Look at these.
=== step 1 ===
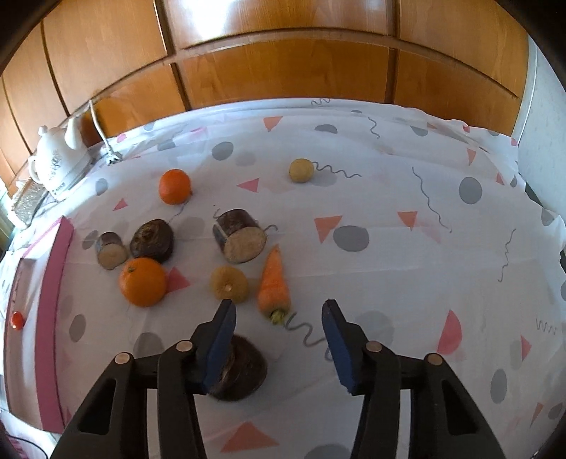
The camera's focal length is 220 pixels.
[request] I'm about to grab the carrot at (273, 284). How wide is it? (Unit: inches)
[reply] 0.8
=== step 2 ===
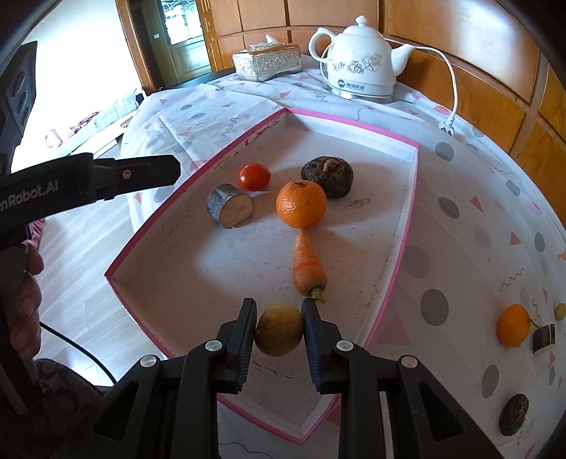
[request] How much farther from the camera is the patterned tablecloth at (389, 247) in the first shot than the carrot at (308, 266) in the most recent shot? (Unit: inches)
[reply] 1.1
